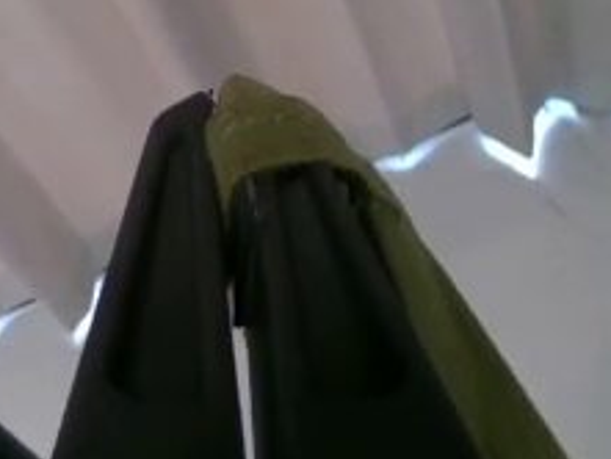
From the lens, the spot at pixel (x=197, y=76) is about 1.28 meters away.
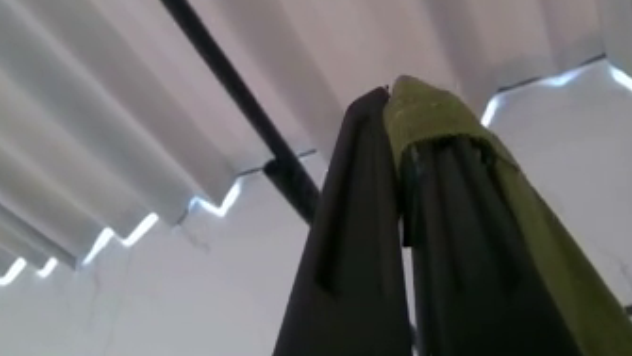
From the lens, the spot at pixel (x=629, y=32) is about 1.36 meters away.
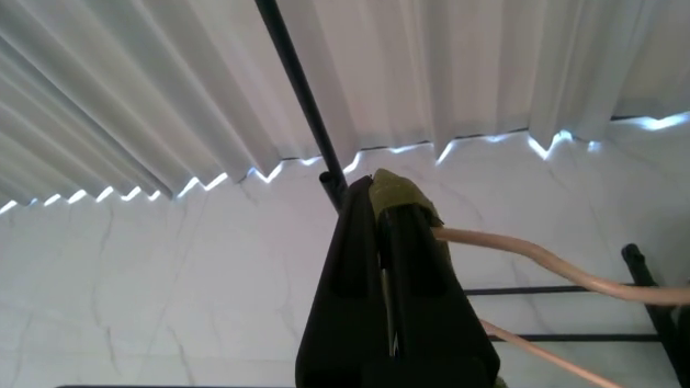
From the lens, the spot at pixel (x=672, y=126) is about 1.28 meters away.
